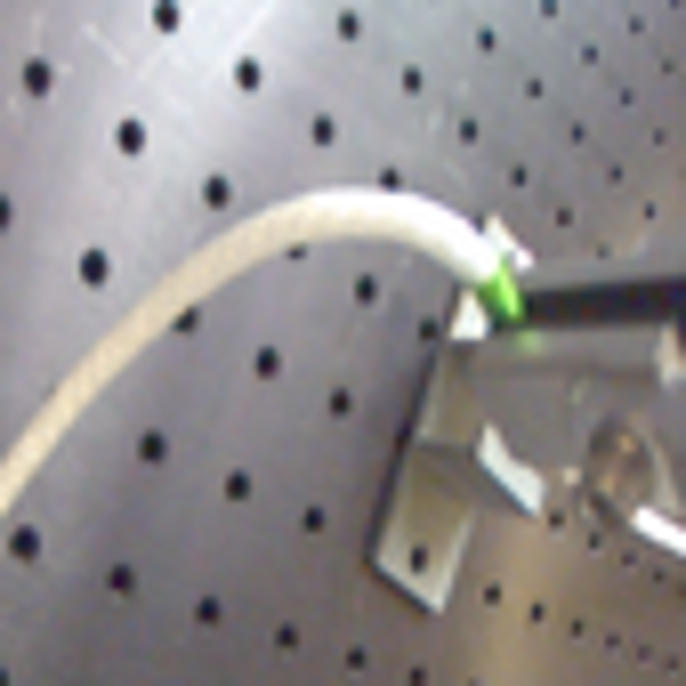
- Along the viewing direction, how far away is the surface at column 221, row 391 in centimetres?
= 20.8
- Along the viewing direction, how far away is the surface at column 665, row 657 in centimetres?
= 33.5
- Along the viewing direction, how far away is the surface at column 213, row 399 in centimetres?
= 20.6
- Along the viewing direction, how far away is the surface at column 431, row 407 in centimetres?
= 24.2
- Along the viewing direction, how far away is the surface at column 351, row 68 in centimetres?
= 23.0
